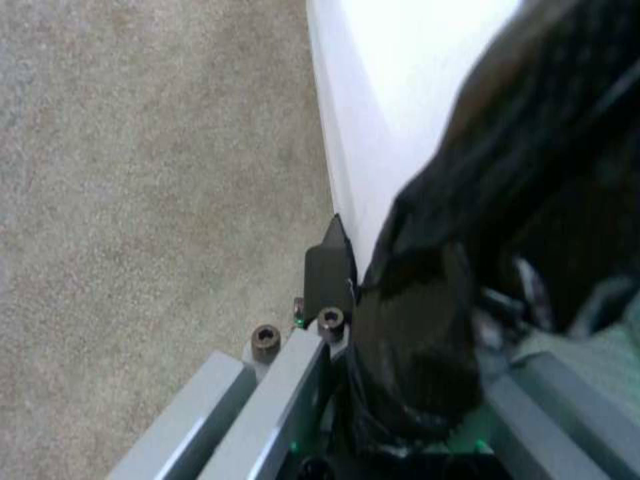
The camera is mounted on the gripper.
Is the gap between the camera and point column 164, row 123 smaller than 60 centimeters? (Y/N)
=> Y
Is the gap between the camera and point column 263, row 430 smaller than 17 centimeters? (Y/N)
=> Y
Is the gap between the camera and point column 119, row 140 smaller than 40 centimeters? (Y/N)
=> Y
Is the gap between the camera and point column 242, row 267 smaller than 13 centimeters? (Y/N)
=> N
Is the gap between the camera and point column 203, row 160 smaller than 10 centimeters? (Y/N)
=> N
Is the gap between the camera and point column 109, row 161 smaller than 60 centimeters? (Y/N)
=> Y
